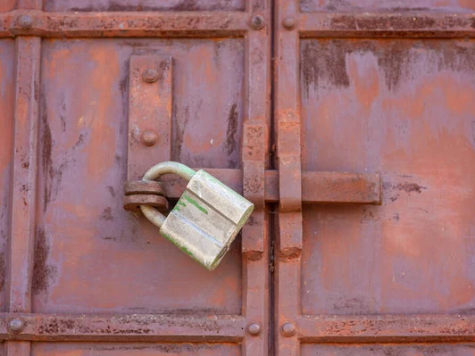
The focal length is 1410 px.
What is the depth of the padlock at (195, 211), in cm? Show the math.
Edges: (142, 176), (234, 239)
True span ≈ 9.8 cm
Apparent span = √((234 − 142)² + (239 − 176)²) = 112 px
Depth = focal length × true span ÷ apparent span = 1410 × 9.8 ÷ 112 = 123.4 cm
